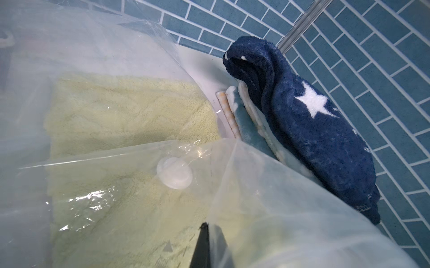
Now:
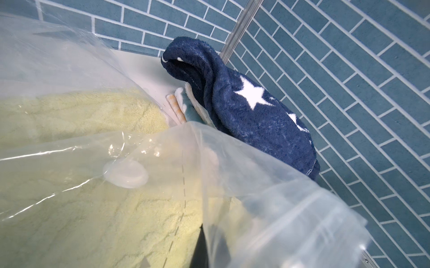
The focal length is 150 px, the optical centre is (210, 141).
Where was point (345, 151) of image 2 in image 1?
[407, 182]
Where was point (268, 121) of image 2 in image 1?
[331, 132]
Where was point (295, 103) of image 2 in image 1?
[348, 118]
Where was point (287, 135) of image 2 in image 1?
[350, 151]
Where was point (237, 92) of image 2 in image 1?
[297, 97]
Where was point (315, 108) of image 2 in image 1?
[374, 128]
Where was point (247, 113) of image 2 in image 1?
[308, 121]
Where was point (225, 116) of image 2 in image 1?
[287, 120]
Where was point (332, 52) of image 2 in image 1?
[409, 67]
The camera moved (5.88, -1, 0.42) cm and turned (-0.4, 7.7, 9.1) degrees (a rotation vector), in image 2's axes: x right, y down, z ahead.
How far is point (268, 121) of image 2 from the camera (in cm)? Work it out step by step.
In image 1: (331, 132)
Lens distortion: small
Corrected for the turn = (331, 132) rotated by (0.4, -7.7, -9.1) degrees = (298, 116)
Shift in x = 298 - 268 = 30 px
Pixels from centre = 298 - 210 = 88 px
Depth = (focal length · move right - pixels from centre · move ahead) / shift = (150 · 5.88 - 88 · 0.42) / 30 = (882 - 36.96) / 30 = 845.04 / 30 = 28.2 cm
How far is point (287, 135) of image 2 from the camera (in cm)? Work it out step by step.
In image 1: (350, 151)
Lens distortion: small
Corrected for the turn = (350, 151) rotated by (0.4, -7.7, -9.1) degrees = (316, 131)
Shift in x = 316 - 287 = 29 px
Pixels from centre = 316 - 210 = 106 px
Depth = (focal length · move right - pixels from centre · move ahead) / shift = (150 · 5.88 - 106 · 0.42) / 29 = (882 - 44.52) / 29 = 837.48 / 29 = 28.9 cm
